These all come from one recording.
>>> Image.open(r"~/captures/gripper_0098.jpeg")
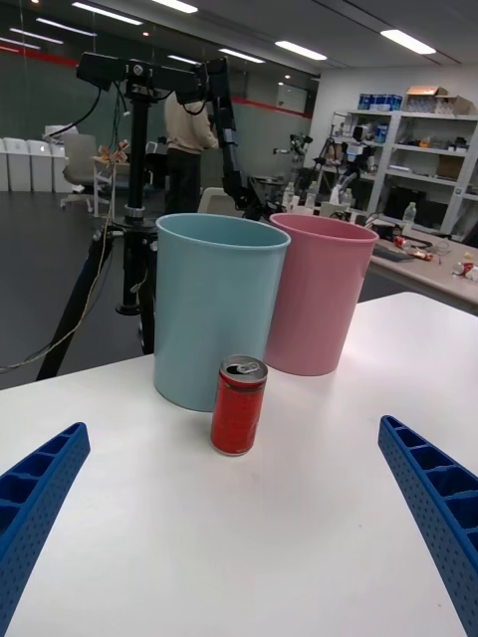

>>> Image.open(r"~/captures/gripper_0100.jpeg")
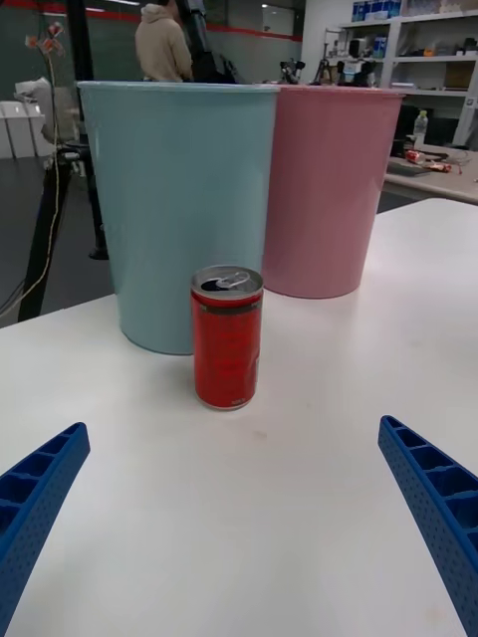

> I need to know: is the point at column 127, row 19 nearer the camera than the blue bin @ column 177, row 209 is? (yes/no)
no
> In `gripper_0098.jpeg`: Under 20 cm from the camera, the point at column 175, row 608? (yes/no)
no
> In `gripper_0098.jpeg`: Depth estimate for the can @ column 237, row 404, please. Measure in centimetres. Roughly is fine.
Close to 41 cm.
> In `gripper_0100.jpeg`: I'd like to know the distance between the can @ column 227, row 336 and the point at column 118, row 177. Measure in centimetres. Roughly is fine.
approx 15 cm
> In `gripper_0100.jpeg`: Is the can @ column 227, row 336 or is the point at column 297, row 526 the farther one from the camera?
The can @ column 227, row 336 is more distant.
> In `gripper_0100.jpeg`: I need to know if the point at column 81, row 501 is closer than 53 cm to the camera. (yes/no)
yes
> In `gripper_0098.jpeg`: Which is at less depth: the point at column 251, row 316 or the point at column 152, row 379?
The nearer one is the point at column 251, row 316.
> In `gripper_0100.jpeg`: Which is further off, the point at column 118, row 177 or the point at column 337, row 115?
The point at column 337, row 115 is the farther one.
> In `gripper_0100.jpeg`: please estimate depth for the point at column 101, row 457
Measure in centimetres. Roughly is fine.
Its depth is about 27 cm.
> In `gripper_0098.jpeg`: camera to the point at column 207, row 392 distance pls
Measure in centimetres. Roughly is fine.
Maybe 49 cm.
